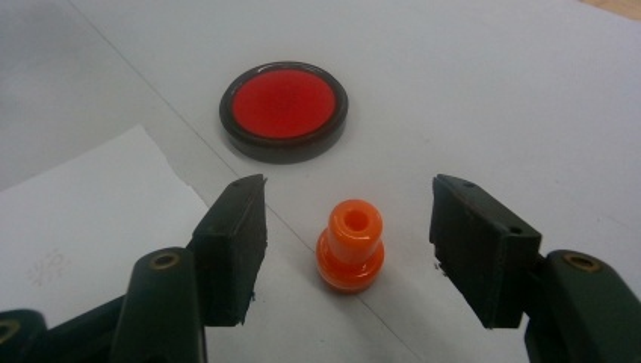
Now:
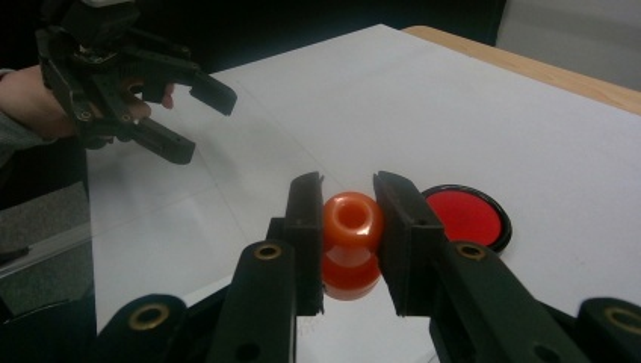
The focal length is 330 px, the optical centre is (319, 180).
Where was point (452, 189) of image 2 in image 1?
[281, 66]
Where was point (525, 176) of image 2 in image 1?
[380, 47]
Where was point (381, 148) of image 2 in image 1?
[208, 29]
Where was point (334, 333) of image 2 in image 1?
[90, 274]
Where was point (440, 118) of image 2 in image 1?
out of view
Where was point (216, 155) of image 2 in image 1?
out of view
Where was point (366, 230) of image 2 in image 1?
moved
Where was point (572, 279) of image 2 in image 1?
[413, 159]
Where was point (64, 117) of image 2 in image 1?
out of view
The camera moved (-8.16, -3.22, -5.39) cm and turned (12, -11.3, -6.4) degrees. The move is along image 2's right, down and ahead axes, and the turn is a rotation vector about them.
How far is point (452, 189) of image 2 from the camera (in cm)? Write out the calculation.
Same point in image 1: (281, 66)
Lens distortion: small
With the camera's turn undone = (281, 66) rotated by (-12, 11.3, 6.4) degrees = (355, 139)
Parallax in x = 355 - 452 = -97 px
Pixels from centre = 355 - 319 = 36 px
Depth = (focal length × move right - pixels from centre × move ahead) / parallax = (330 × (-8.16) - 36 × (-5.39)) / (-97) = (-2692.8 - (-194.04)) / (-97) = -2498.76 / (-97) = 25.8 cm
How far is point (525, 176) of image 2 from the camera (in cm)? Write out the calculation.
Same point in image 1: (380, 47)
Lens distortion: small
With the camera's turn undone = (380, 47) rotated by (-12, 11.3, 6.4) degrees = (456, 128)
Parallax in x = 456 - 525 = -69 px
Pixels from centre = 456 - 319 = 137 px
Depth = (focal length × move right - pixels from centre × move ahead) / parallax = (330 × (-8.16) - 137 × (-5.39)) / (-69) = (-2692.8 - (-738.43)) / (-69) = -1954.37 / (-69) = 28.3 cm
